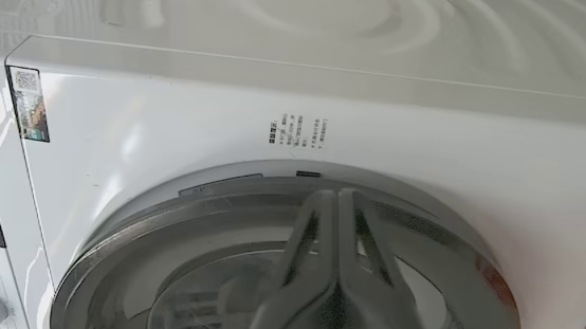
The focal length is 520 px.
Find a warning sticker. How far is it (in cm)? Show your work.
Pixel: (295, 129)
Edges: (268, 127), (327, 134)
Size in the image = √((327 - 268)² + (134 - 127)²) = 59 px
Real size ≈ 4.9 cm
Depth = focal length × real size / size in the image = 520 × 4.9 / 59 = 43.2 cm
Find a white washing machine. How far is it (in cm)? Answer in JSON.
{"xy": [140, 81], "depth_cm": 40.9}
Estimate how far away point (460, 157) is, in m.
0.44
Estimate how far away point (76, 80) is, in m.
0.41
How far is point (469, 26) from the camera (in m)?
0.58
